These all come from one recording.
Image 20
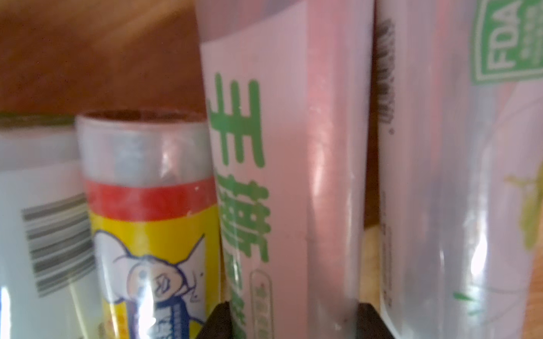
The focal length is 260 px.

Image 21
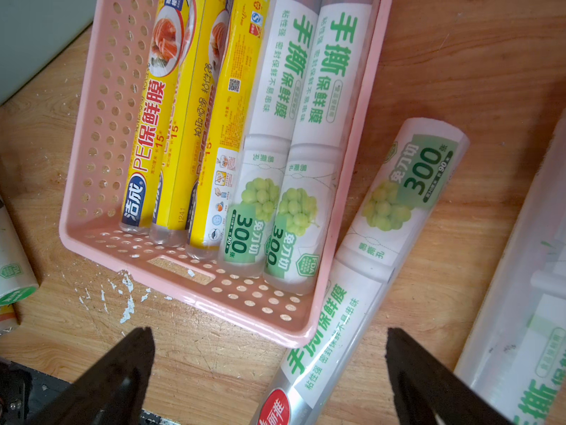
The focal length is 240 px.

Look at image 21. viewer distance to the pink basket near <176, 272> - 20.9 cm
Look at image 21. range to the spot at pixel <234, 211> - 21.1 cm
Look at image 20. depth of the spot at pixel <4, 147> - 7.3 cm
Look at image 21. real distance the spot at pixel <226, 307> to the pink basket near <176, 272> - 6.5 cm
